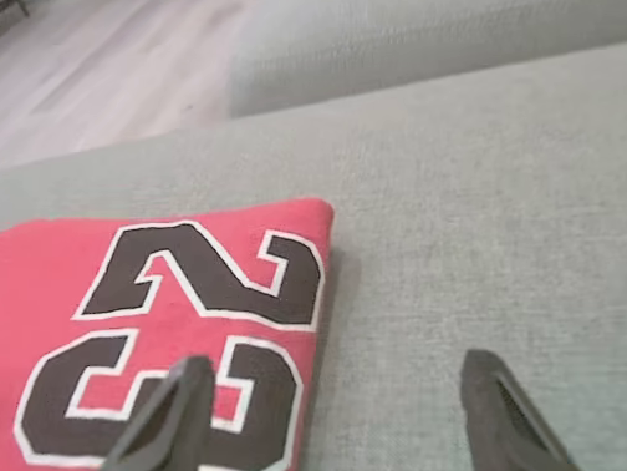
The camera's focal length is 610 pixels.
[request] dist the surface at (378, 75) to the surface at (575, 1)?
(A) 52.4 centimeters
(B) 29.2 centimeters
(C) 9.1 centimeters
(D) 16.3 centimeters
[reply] D
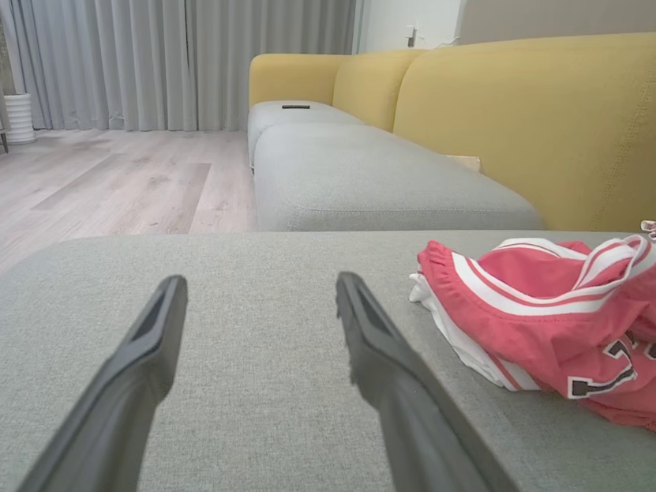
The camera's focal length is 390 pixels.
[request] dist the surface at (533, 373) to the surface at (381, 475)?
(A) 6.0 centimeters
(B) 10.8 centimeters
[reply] B
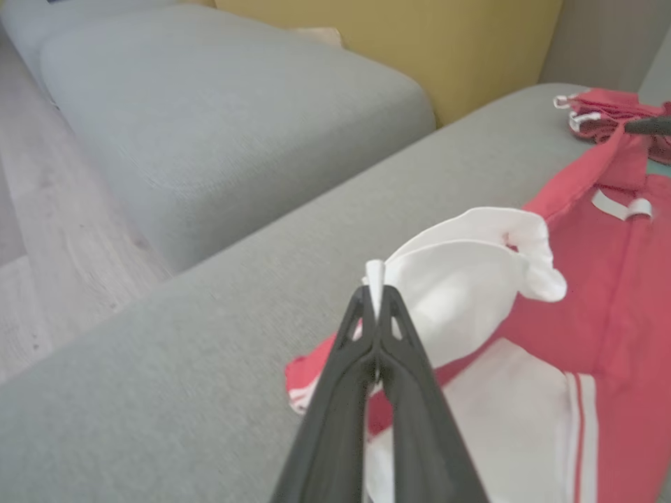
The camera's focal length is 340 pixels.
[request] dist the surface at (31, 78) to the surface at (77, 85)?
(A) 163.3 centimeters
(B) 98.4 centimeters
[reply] A
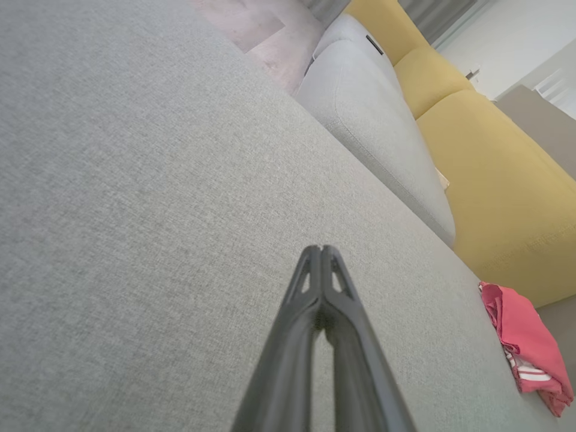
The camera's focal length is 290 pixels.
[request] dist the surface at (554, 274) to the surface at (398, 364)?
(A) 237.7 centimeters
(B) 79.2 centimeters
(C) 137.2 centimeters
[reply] B
